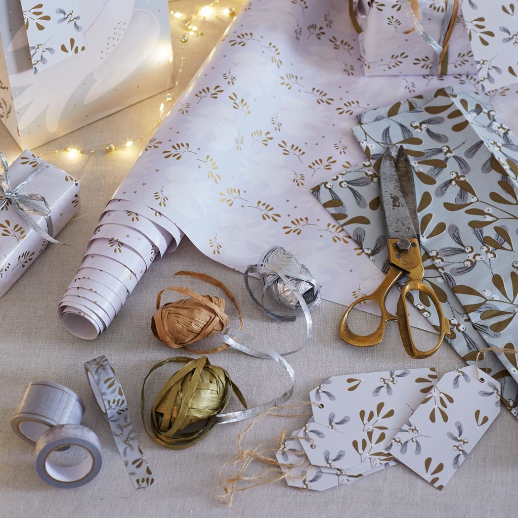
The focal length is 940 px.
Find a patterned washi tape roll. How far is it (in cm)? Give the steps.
Pixel: (119, 418)
Endpoints: (93, 358), (145, 487)
Apparent size = √((145 − 93)² + (487 − 358)²) = 139 px
True size ≈ 11.6 cm
Distance from the camera = focal length × true size / apparent size = 940 × 11.6 / 139 = 78.4 cm
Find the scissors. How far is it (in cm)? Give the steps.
Pixel: (397, 261)
Endpoints: (402, 146), (406, 352)
Apparent size = √((406 − 402)² + (352 − 146)²) = 206 px
True size ≈ 19.2 cm
Distance from the camera = focal length × true size / apparent size = 940 × 19.2 / 206 = 87.6 cm
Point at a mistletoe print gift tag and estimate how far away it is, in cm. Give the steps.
Pixel: (448, 424)
Endpoints: (413, 470), (487, 374)
Apparent size = √((487 − 413)² + (470 − 374)²) = 121 px
True size ≈ 10.3 cm
Distance from the camera = focal length × true size / apparent size = 940 × 10.3 / 121 = 80.0 cm
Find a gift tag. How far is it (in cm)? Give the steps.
Pixel: (362, 417)
Endpoints: (307, 455), (433, 368)
Apparent size = √((433 − 307)² + (455 − 368)²) = 153 px
True size ≈ 13.2 cm
Distance from the camera = focal length × true size / apparent size = 940 × 13.2 / 153 = 81.1 cm
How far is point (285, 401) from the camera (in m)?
0.82
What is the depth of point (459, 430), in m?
0.80
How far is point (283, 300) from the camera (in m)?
0.86
